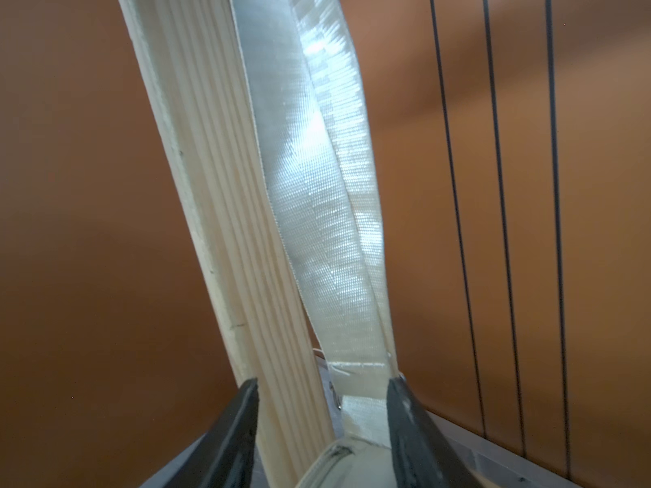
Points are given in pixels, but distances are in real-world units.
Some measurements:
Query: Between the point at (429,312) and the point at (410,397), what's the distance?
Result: ~25.7 cm
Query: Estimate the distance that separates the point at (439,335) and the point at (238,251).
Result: ~27.1 cm
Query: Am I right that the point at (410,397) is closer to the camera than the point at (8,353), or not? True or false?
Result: true
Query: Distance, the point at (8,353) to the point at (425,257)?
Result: ~47.5 cm
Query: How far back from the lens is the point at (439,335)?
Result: ~32.0 cm
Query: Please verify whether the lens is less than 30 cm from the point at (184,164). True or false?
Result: true
